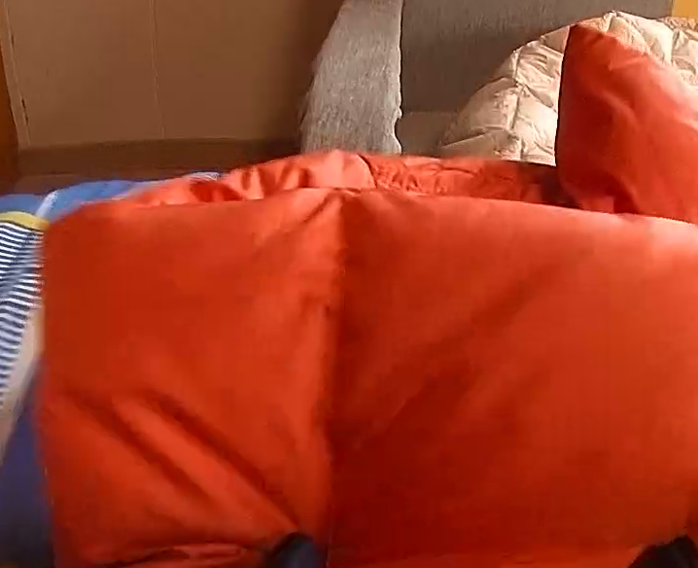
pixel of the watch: no watch in view
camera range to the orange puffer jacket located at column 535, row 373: 9.5 centimeters
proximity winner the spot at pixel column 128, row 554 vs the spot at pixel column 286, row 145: the spot at pixel column 128, row 554
